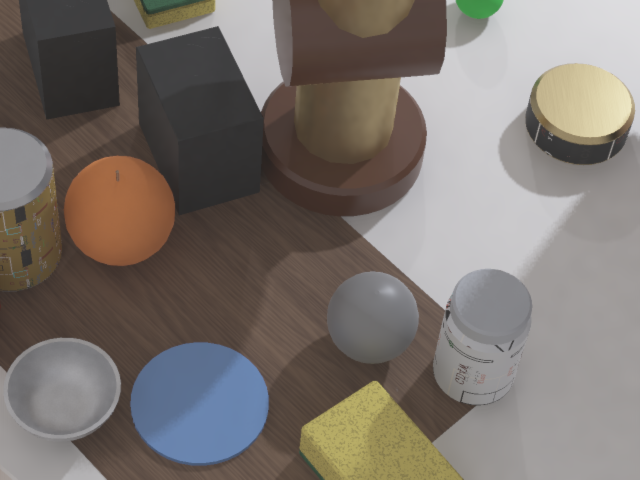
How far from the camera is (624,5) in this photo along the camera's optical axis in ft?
4.741

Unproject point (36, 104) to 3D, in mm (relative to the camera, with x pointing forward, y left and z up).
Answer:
(1340, 229, 110)

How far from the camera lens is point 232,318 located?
4.048 ft

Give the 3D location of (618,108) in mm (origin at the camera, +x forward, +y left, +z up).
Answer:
(1330, -240, 106)

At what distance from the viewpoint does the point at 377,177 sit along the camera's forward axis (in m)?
1.274

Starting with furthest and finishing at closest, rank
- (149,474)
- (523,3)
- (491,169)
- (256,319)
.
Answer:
(523,3)
(491,169)
(256,319)
(149,474)

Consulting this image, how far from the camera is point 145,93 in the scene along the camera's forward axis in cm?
127.4

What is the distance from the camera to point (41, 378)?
46.72 inches

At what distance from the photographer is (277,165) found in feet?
4.195

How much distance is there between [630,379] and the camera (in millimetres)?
1226

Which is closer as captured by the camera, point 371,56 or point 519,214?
point 371,56

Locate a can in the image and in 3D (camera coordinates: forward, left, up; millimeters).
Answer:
(579, 114), at (1324, -207, 100)

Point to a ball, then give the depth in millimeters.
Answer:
(372,317), 1169 millimeters

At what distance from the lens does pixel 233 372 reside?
3.946 ft

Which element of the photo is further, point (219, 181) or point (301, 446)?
point (219, 181)

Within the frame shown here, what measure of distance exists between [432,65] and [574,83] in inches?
8.02

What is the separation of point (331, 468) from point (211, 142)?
262 mm

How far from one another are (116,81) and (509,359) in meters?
0.397

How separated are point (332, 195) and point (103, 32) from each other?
21.5cm
